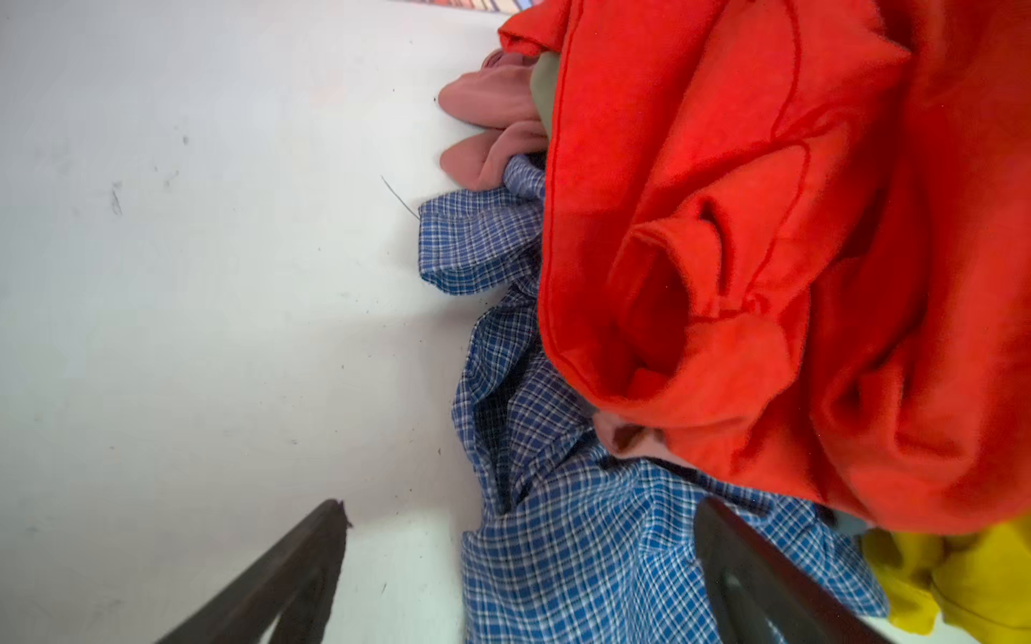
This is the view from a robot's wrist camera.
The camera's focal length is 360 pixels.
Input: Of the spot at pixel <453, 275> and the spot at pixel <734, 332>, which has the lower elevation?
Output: The spot at pixel <453, 275>.
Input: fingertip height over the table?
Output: 10.1 cm.
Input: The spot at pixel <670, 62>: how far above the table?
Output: 12.1 cm.
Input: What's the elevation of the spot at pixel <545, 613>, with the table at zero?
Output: 4.8 cm.
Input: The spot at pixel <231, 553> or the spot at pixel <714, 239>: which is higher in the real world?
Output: The spot at pixel <714, 239>.
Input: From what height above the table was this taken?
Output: 20.6 cm.
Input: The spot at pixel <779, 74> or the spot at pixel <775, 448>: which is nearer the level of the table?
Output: The spot at pixel <775, 448>.
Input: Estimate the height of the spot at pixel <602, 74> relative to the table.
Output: 11.1 cm.
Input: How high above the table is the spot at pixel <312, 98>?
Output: 0.0 cm.
